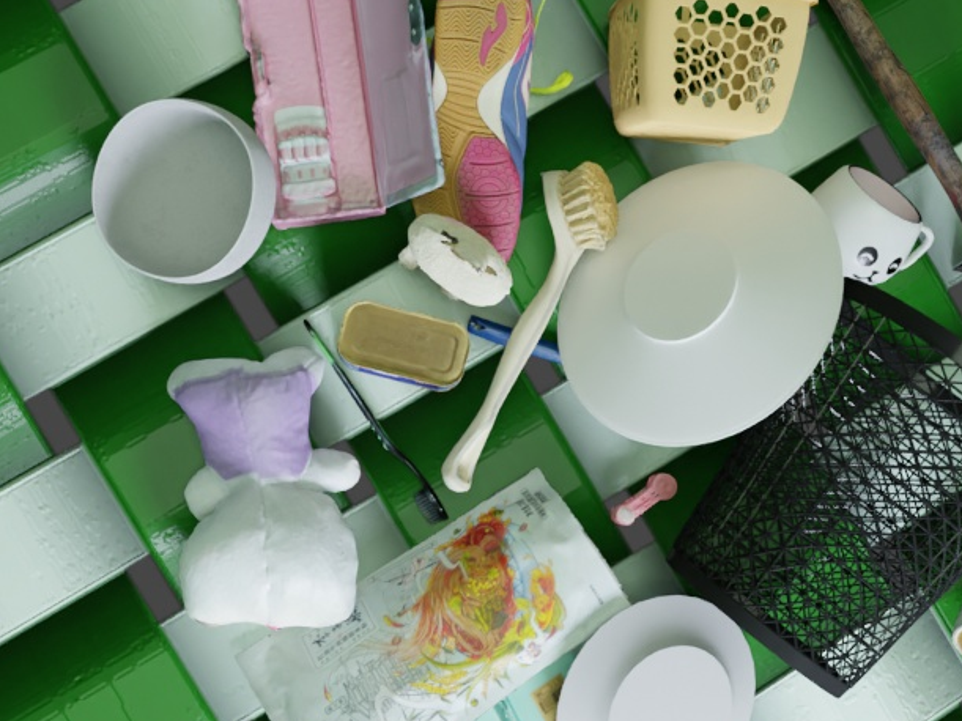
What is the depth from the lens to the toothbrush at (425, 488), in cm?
110.2
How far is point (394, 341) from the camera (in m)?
1.059
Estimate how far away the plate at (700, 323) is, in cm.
106.3
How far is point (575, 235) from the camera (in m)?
1.058
